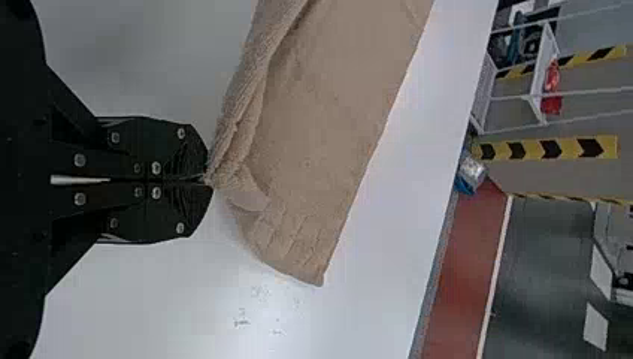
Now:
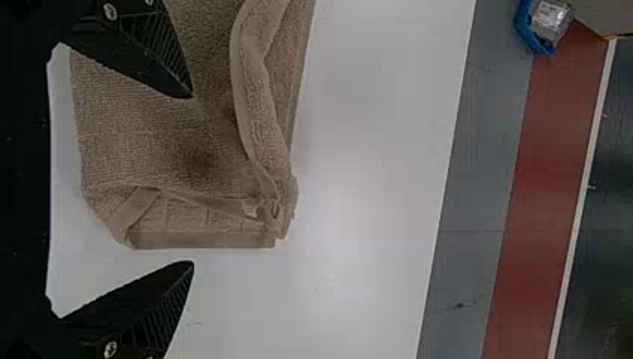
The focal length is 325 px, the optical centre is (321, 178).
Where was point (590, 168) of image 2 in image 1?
[493, 297]
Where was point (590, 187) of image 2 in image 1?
[492, 314]
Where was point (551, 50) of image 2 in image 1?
[471, 192]
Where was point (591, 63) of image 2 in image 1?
[497, 210]
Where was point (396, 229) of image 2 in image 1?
[399, 296]
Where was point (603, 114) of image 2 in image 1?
[503, 253]
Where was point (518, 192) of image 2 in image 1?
[438, 307]
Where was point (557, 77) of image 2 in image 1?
[474, 214]
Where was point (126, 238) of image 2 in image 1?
[268, 255]
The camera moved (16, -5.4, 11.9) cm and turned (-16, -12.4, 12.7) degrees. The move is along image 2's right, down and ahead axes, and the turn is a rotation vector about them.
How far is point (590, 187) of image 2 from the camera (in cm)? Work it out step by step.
In image 1: (492, 314)
Lens distortion: small
With the camera's turn undone = (492, 314) rotated by (16, 12.4, -12.7) degrees = (599, 178)
Shift in x = 599 − 590 = 9 px, too small to triangulate
Depth by eye ≈ 234.6 cm
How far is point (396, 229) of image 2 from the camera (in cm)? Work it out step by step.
In image 1: (399, 296)
Lens distortion: small
With the camera's turn undone = (399, 296) rotated by (16, 12.4, -12.7) degrees = (488, 178)
Shift in x = 488 − 396 = 92 px
Pixels from centre = 488 − 321 = 167 px
Depth = (focal length × move right − pixels from centre × move ahead) ÷ shift = (325 × 16 − 167 × 11.9) ÷ 92 = (5200 − 1987.3) ÷ 92 = 3212.7 ÷ 92 = 34.9 cm
